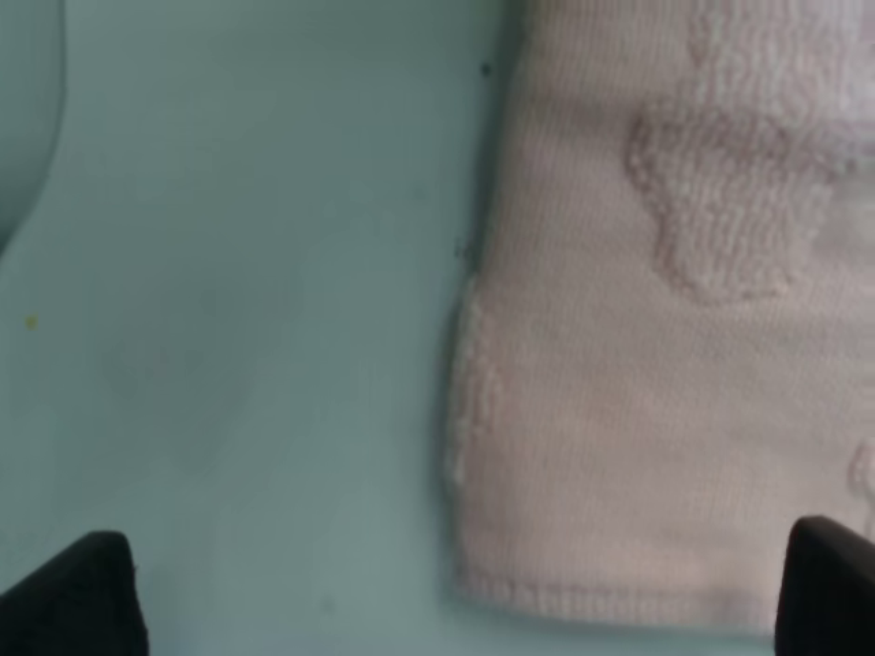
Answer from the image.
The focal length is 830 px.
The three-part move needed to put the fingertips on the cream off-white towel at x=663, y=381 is 0.04 metres right, 0.01 metres up and 0.02 metres forward.
